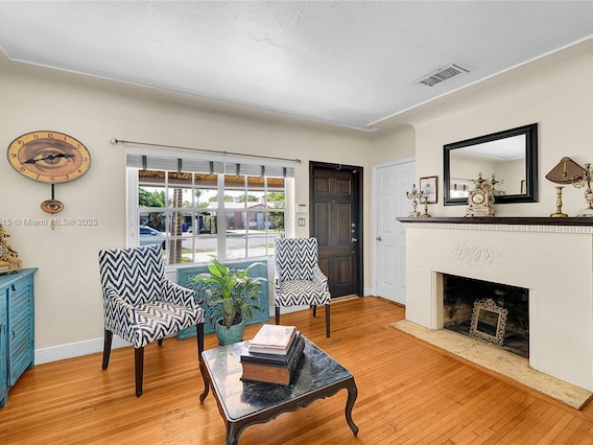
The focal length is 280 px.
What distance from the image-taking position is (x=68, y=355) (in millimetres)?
2569

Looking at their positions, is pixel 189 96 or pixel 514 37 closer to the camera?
pixel 514 37

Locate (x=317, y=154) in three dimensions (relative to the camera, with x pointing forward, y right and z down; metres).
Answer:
(3.97, 0.30, -0.96)

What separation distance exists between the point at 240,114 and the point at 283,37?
149cm

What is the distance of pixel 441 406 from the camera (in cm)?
189

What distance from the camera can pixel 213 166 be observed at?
10.7ft

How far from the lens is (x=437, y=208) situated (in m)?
3.23

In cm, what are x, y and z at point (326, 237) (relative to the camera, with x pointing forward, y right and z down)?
(414, 44, 22)

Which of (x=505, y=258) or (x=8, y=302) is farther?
(x=505, y=258)

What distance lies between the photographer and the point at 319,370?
5.34 ft

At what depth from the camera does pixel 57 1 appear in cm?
157

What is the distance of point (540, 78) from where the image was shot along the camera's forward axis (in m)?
2.32

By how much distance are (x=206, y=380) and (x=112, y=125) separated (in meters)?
2.47

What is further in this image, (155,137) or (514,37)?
(155,137)

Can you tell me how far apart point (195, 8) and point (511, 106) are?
8.79 ft

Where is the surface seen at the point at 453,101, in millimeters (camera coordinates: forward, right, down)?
(2812, 1562, -1197)

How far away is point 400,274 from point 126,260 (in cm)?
336

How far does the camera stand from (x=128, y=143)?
2814mm

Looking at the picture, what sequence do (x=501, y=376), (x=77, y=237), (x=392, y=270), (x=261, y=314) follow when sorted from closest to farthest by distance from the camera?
(x=501, y=376)
(x=77, y=237)
(x=261, y=314)
(x=392, y=270)

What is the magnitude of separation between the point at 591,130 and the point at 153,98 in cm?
370

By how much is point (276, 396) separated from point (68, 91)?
304 centimetres

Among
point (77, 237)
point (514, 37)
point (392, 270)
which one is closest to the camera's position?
point (514, 37)

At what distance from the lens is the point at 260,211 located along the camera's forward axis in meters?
3.65
